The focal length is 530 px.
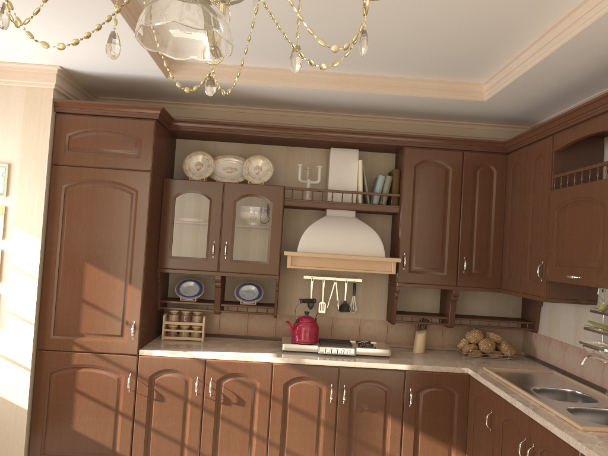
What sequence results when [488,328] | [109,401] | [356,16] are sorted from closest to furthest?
[356,16], [109,401], [488,328]

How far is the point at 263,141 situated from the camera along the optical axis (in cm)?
370

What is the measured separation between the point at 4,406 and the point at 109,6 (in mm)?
2352

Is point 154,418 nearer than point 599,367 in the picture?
No

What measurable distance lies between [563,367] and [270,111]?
258 centimetres

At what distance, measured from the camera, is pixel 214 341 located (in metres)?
3.58

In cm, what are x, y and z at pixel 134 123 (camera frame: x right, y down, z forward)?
(-103, -64, 321)

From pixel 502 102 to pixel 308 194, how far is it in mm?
1384

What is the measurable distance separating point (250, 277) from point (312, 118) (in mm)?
1249

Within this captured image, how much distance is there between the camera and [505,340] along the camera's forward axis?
3611 mm

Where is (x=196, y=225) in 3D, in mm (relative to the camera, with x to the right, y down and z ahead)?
(-718, -14, 3509)

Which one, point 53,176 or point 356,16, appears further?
point 53,176

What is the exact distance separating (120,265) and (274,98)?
1470mm

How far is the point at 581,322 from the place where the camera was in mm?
3110

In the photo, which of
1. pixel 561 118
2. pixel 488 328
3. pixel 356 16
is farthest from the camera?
pixel 488 328

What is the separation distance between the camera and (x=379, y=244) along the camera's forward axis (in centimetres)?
348

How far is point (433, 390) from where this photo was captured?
3218 mm

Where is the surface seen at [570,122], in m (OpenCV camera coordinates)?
(1.40, -0.56, 2.78)

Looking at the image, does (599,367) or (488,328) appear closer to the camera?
(599,367)

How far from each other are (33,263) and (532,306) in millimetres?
3273

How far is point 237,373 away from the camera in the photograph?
318 centimetres

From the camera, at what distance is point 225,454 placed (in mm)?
3164

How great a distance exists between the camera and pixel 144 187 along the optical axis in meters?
3.20
